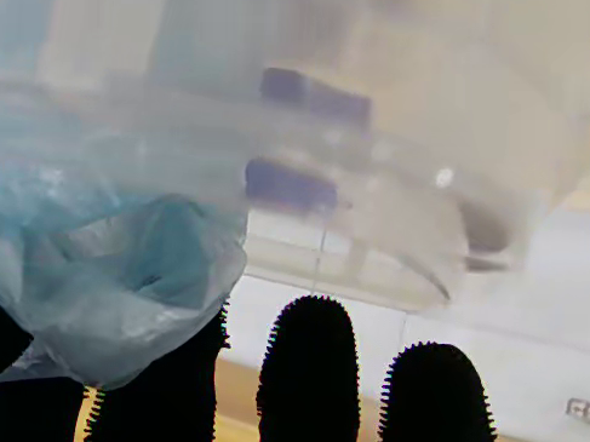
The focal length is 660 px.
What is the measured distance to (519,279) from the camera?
372 millimetres

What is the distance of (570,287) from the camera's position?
368 mm

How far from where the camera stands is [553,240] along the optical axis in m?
0.372

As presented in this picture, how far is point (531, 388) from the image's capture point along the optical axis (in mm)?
364

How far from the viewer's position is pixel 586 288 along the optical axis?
0.367 meters
